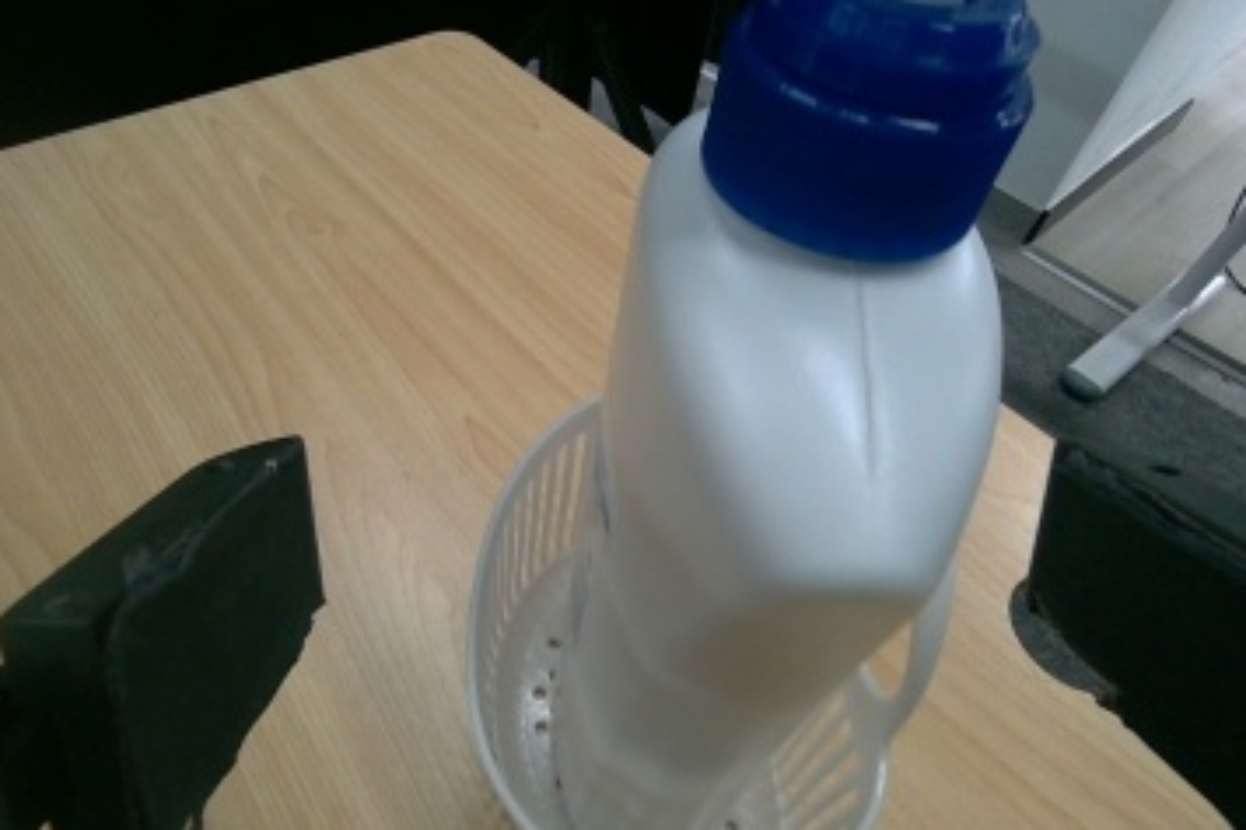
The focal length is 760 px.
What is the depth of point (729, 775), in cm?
16.2
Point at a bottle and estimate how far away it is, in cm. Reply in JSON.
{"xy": [799, 404], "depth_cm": 8.7}
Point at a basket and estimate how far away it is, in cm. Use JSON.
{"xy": [813, 796], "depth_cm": 18.6}
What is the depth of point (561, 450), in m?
0.221
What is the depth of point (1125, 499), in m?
0.073
